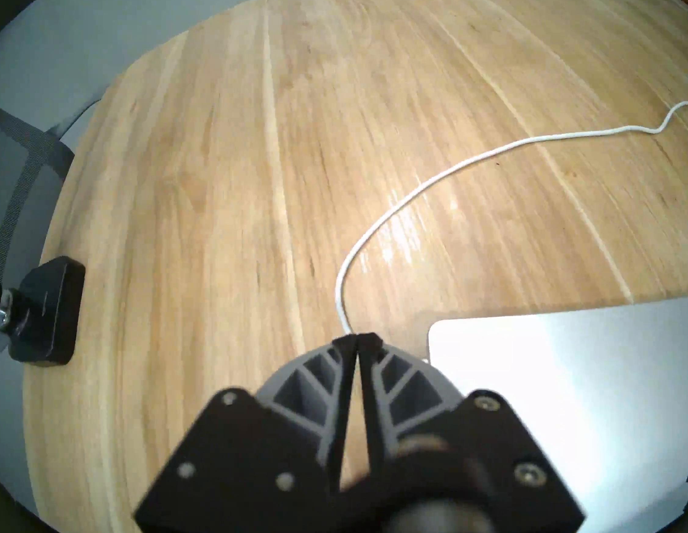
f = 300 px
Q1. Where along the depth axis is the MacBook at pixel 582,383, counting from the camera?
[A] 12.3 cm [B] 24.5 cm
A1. A

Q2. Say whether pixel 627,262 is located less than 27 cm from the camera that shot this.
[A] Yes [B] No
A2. A

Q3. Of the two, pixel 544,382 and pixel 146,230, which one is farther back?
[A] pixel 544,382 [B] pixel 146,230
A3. B

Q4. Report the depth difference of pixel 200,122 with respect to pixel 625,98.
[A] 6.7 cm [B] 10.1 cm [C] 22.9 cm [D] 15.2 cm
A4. B

